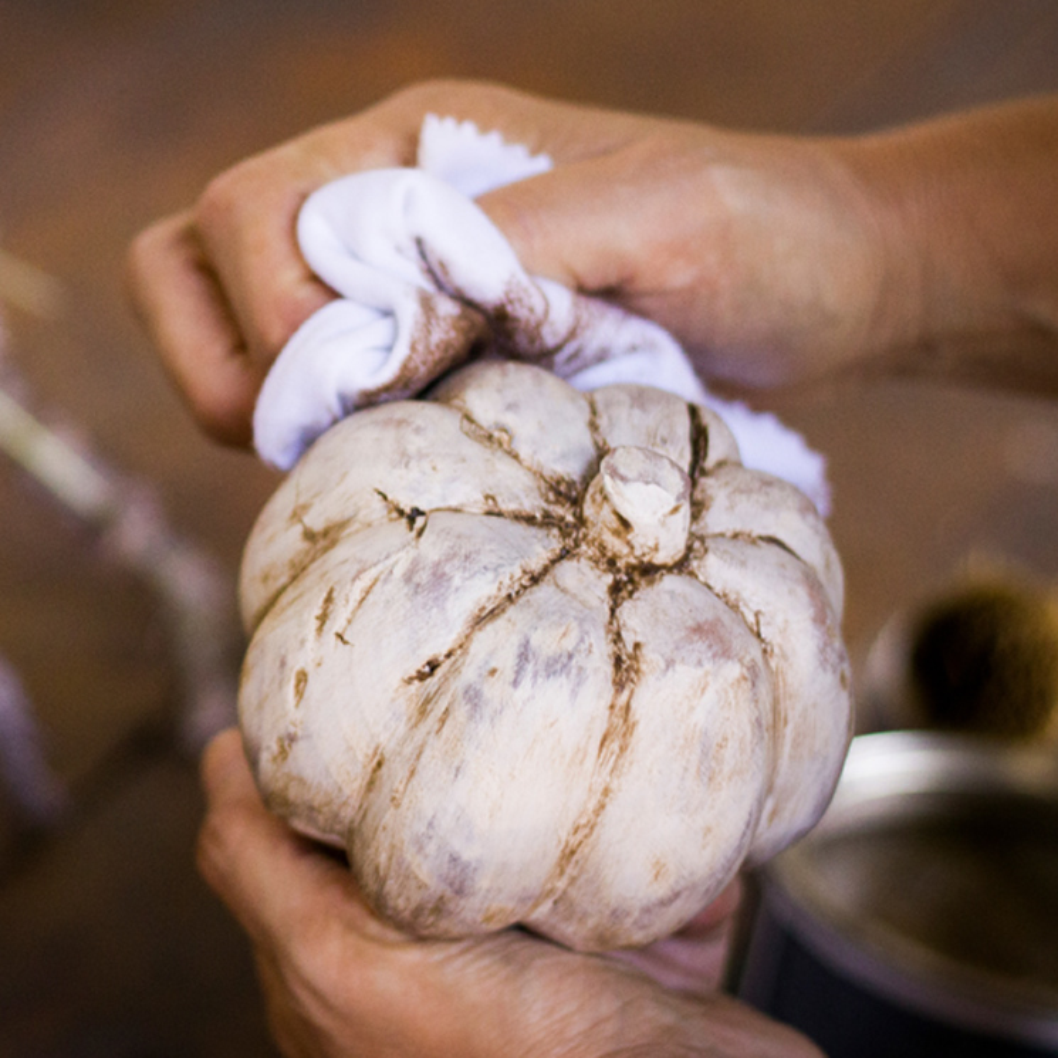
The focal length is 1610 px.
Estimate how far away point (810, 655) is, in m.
0.32
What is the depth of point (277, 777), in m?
0.31
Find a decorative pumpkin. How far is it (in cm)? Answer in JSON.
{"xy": [543, 656], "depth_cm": 29.8}
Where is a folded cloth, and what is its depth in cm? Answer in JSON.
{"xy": [463, 307], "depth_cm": 34.1}
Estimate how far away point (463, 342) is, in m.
0.34
